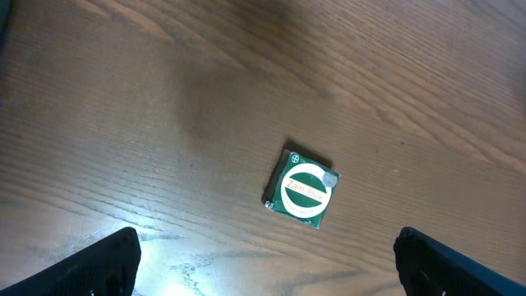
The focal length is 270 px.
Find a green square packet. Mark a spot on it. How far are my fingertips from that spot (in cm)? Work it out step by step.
Where the fingertips would meet: pixel (262, 243), depth ≈ 9.5 cm
Green square packet: pixel (304, 181), depth ≈ 26.9 cm
Ahead = object depth − fingertip depth = 26.9 − 9.5 = 17.4 cm
Right of the fingertips ≈ 4.1 cm
Down from the fingertips ≈ -0.1 cm
Straight-line distance = √(ahead² + right² + down²) = √(17.4² + 4.1² + (-0.1)²) = 17.9 cm
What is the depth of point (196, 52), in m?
0.26
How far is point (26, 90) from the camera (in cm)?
22.2
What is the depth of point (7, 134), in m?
0.22
